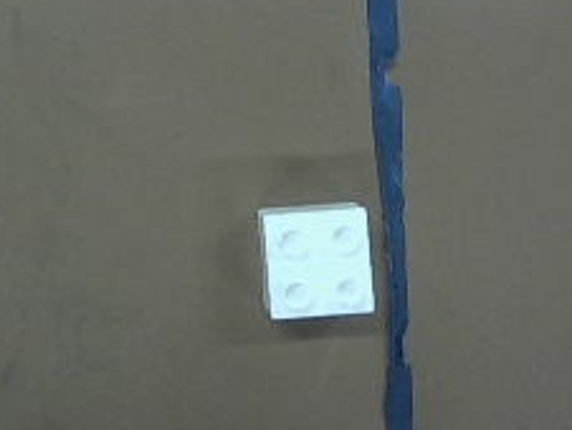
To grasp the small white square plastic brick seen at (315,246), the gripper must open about 3.2 centimeters.
